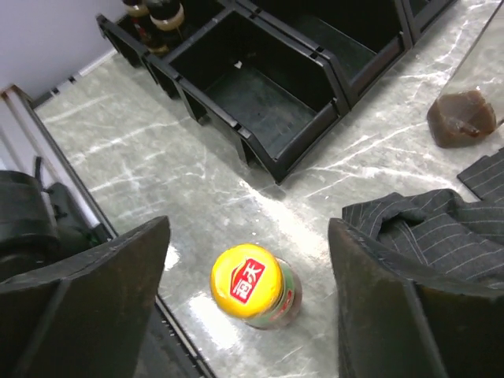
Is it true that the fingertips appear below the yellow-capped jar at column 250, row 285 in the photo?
No.
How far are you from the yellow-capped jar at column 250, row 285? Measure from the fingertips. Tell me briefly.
3 centimetres from the fingertips.
